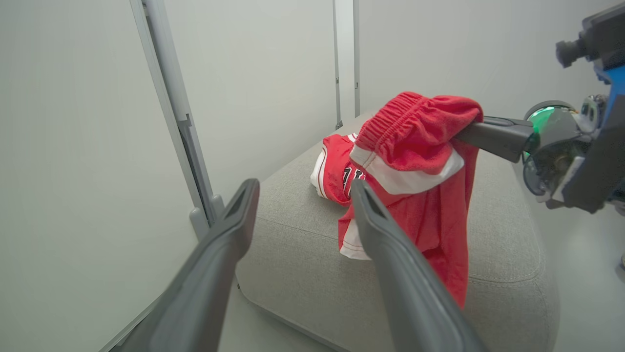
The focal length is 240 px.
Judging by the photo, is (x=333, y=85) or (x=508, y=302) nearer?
(x=508, y=302)

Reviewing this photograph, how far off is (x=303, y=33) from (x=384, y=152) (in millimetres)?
1113

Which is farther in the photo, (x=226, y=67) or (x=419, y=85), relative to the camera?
(x=419, y=85)

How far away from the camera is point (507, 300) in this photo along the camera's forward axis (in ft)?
0.905

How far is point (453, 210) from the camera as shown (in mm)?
211

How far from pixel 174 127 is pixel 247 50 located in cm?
36.9

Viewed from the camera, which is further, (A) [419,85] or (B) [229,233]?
(A) [419,85]

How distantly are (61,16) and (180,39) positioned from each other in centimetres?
23.8

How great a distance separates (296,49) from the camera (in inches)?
41.44

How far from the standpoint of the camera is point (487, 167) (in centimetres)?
49.6

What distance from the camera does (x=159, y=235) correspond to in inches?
23.78

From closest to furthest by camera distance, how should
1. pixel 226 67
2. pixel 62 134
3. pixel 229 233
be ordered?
1. pixel 229 233
2. pixel 62 134
3. pixel 226 67

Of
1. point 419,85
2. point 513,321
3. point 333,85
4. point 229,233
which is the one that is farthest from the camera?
point 333,85

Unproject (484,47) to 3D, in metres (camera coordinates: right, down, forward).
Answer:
(0.707, -0.499, 0.956)

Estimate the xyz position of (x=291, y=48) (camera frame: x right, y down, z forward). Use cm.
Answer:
(-8.8, -51.3, 101.8)

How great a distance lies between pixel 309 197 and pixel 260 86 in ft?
1.886

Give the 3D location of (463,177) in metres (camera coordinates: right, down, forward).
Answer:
(0.129, 0.007, 0.203)

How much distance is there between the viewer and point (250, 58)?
815 mm

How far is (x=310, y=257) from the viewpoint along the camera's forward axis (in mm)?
395

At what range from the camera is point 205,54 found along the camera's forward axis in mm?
660

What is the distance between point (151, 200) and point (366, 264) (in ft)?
1.734

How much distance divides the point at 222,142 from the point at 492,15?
3.701ft

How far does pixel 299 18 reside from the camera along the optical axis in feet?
3.413
